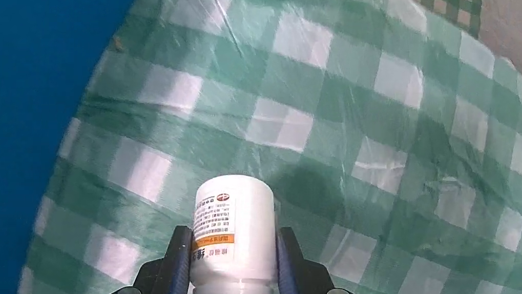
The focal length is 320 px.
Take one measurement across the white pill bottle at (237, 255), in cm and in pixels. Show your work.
Physical size ≈ 2.8 cm
Opposite edges: (192, 255), (275, 255)
Apparent size = 275 − 192 = 83 px
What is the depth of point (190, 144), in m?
0.186
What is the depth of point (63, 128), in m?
0.184
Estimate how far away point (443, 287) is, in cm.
17.2
